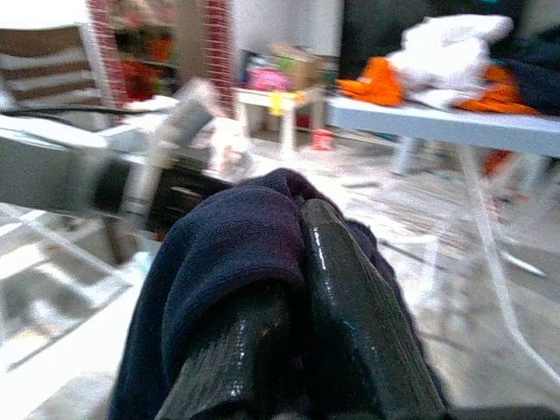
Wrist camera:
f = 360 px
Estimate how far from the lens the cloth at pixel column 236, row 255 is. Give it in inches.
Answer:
about 2.5 in
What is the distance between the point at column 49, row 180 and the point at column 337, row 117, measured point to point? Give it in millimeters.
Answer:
about 613 mm
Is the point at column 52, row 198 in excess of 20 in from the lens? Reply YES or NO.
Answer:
NO
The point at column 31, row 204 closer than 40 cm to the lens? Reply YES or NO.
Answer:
YES
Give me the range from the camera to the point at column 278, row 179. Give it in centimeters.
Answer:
about 10.2 cm
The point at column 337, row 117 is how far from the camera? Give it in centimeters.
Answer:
about 75.6 cm
